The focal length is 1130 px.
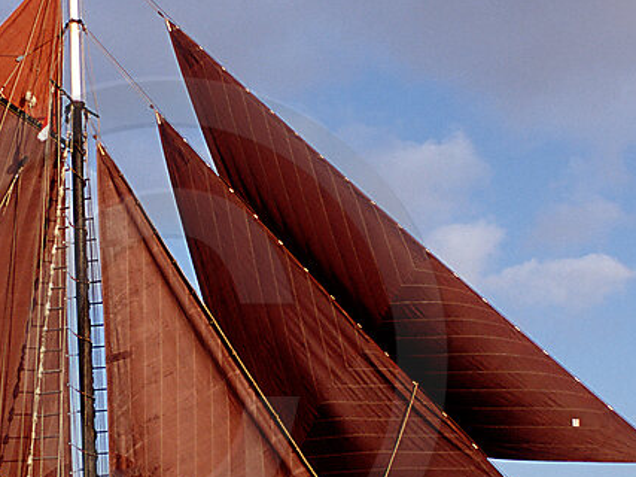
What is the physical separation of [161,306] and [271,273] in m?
4.33

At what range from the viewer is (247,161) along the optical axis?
38.7 metres

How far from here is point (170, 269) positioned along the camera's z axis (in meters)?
38.9

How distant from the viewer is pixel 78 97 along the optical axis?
146 feet

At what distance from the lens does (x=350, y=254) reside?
36.3 meters

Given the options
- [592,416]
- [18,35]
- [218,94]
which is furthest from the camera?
[18,35]

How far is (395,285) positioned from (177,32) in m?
13.1

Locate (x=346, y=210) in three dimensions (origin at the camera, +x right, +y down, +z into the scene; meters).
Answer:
(0.85, -0.85, 36.34)

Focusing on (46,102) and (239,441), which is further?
(46,102)

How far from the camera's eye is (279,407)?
3697cm

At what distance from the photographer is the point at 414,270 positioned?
35.1 m

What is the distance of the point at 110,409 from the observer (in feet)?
126

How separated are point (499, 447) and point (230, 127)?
14.0 metres

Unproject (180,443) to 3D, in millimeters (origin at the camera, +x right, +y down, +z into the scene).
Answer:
(-4517, 6789, 36959)

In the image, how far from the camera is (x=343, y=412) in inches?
1420

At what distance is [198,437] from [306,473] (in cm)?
394

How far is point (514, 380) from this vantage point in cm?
3368

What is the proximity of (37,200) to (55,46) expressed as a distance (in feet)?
23.8

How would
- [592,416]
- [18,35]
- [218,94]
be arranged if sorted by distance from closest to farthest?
[592,416] < [218,94] < [18,35]

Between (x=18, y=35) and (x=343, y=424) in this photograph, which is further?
(x=18, y=35)

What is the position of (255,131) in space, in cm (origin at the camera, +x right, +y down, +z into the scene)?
(-213, -356, 3846)

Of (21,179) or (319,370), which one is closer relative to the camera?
(319,370)

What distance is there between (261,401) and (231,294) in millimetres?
4037
